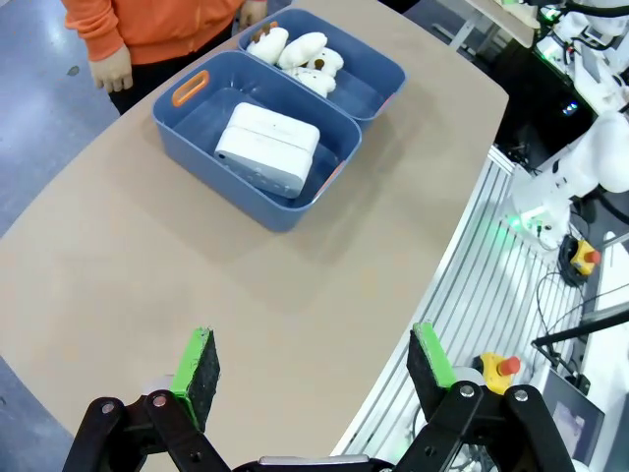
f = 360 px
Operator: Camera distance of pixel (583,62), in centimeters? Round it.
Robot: 148 centimeters
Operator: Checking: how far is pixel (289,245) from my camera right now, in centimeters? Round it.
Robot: 53 centimeters
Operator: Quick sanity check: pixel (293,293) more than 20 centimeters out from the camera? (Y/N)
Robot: Y
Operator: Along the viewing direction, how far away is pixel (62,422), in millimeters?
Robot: 355 millimeters
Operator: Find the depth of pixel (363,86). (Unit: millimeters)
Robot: 682 millimeters
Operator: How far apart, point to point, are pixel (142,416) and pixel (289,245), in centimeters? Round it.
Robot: 44 centimeters
